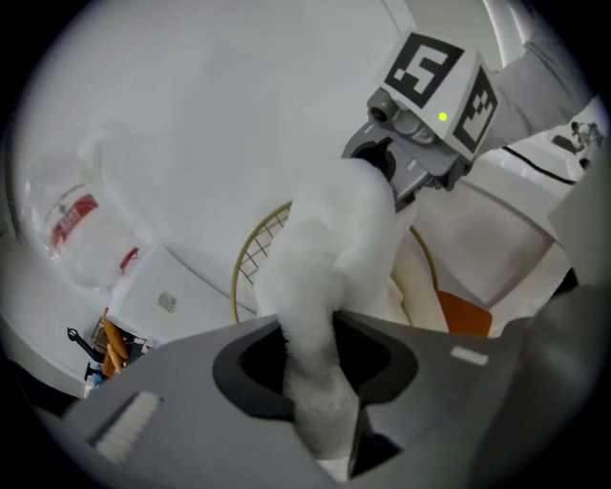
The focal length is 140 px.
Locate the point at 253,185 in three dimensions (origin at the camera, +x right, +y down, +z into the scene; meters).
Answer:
(-0.140, -0.151, 0.350)

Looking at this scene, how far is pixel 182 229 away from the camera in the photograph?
0.375m

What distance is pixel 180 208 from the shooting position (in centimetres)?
33.6

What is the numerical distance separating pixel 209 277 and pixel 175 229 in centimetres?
24.1

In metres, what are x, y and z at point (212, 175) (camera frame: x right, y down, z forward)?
(-0.242, -0.174, 0.309)

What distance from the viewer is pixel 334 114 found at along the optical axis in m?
0.272

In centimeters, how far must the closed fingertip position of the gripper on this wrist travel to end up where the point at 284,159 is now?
34.4

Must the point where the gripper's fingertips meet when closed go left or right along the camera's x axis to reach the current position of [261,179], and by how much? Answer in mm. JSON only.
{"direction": "left", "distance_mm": 126}

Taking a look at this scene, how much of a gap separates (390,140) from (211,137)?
37.1 cm

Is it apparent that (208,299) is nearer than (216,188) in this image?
No

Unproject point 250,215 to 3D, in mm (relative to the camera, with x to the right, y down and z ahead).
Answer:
(-164, -81, 400)

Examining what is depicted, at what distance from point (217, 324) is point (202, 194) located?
1.635 ft

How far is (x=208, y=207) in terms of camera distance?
14.06 inches

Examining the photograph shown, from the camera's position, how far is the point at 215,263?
482mm

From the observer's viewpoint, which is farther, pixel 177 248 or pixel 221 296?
pixel 221 296

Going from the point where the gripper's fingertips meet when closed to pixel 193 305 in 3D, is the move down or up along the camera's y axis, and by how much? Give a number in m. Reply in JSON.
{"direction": "down", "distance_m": 0.174}

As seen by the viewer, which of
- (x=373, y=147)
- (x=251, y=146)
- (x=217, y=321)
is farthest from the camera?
(x=217, y=321)

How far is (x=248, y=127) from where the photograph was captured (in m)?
0.263

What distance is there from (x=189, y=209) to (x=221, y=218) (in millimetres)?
100

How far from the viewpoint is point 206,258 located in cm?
45.9

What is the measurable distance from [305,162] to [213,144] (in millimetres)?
234

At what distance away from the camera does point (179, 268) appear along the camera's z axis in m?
0.409

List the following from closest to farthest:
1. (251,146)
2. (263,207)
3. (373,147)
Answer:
(373,147) < (251,146) < (263,207)

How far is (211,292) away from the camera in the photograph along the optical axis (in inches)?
20.52

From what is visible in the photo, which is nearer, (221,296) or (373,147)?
(373,147)

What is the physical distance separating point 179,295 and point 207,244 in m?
0.207

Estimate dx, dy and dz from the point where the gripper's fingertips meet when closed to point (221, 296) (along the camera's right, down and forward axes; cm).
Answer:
(-39.1, 18.7, 45.4)
